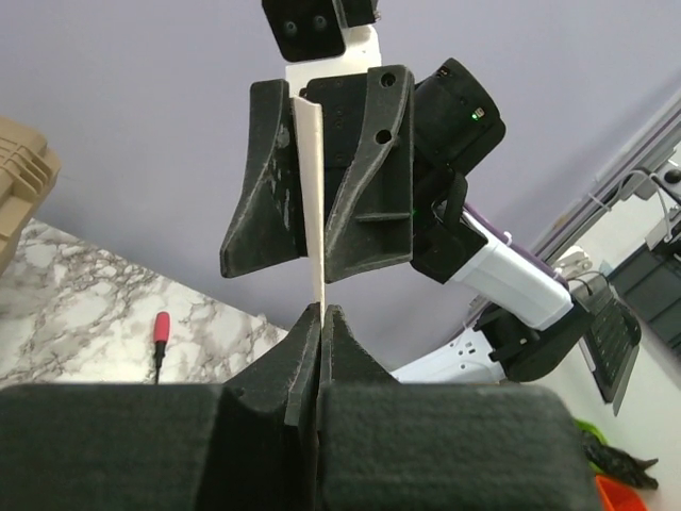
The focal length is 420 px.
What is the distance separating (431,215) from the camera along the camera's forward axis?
1.063ft

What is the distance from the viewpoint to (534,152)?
67.9cm

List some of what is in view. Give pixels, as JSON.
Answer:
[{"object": "thin sheet", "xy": [310, 203]}]

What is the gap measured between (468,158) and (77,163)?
0.66 metres

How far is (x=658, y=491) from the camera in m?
1.92

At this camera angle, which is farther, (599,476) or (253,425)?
(599,476)

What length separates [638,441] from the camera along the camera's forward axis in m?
2.08

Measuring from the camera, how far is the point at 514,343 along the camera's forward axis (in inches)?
19.10

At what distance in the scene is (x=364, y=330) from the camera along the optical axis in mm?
889

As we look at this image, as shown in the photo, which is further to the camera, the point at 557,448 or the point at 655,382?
the point at 655,382

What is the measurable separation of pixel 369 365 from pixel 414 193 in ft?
0.83

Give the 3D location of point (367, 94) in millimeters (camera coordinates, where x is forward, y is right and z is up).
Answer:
(211, 12, 84)

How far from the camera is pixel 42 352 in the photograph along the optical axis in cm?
53.7

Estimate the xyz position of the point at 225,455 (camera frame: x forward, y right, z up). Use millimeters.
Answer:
(40, -12, -19)

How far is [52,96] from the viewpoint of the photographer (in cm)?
62.7

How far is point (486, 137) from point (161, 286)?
625 mm

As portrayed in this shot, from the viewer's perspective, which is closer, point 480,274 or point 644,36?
point 480,274

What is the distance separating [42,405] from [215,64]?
0.67m
